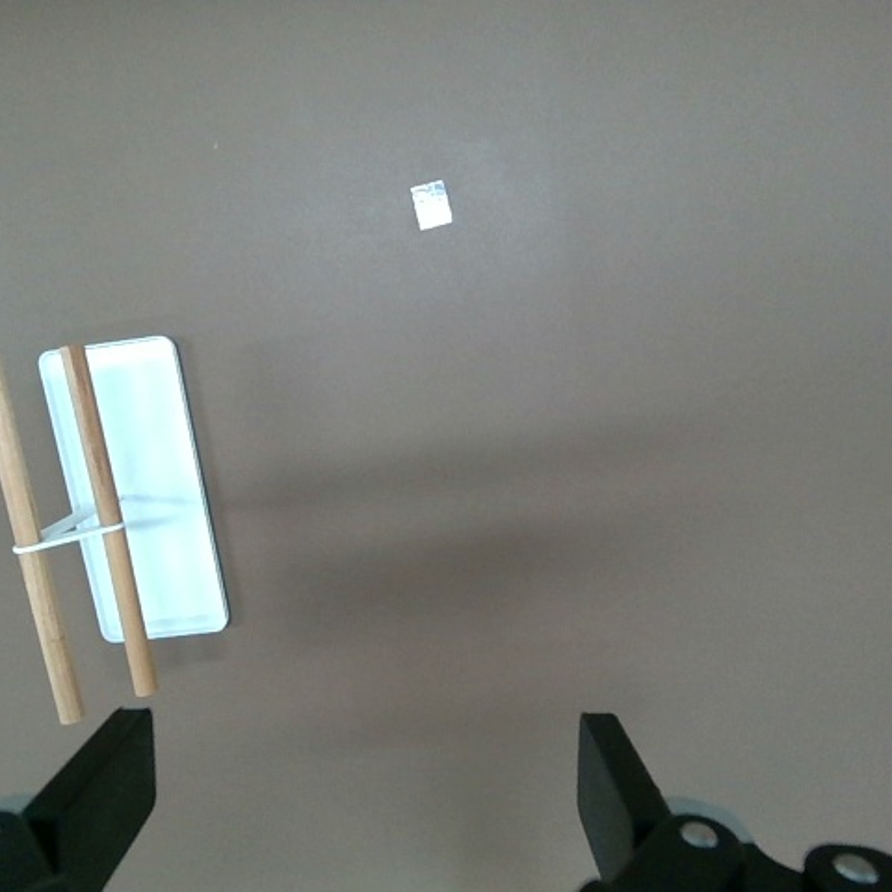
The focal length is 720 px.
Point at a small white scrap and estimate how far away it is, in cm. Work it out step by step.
Location: (432, 205)
Endpoints: (426, 183), (437, 228)
Size in the image = sqrt((437 - 426)**2 + (228 - 183)**2) = 46 px
Physical size ~ 3.3 cm
Distance = focal length * physical size / size in the image = 720 * 3.3 / 46 = 51.7 cm
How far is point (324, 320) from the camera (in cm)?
54.7
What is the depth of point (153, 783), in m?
0.153
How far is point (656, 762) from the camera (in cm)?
60.6
